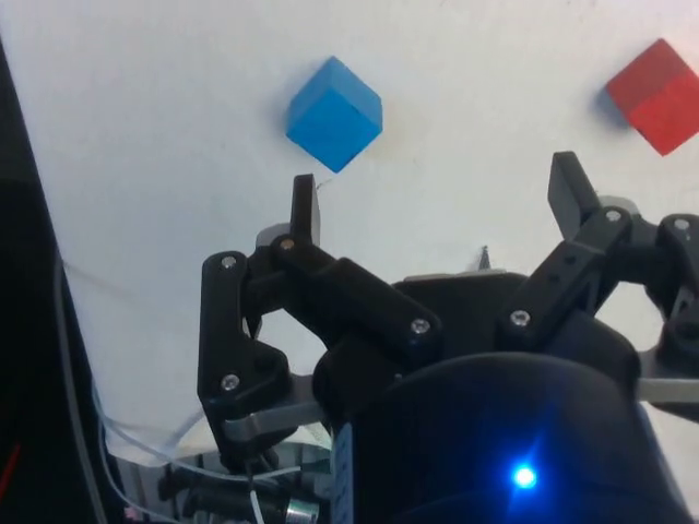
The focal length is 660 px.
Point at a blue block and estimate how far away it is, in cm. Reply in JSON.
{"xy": [335, 115], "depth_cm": 44.9}
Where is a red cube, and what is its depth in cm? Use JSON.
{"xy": [653, 92], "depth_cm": 44.3}
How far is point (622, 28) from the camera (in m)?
0.46
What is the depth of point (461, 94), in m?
0.49
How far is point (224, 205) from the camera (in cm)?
56.1
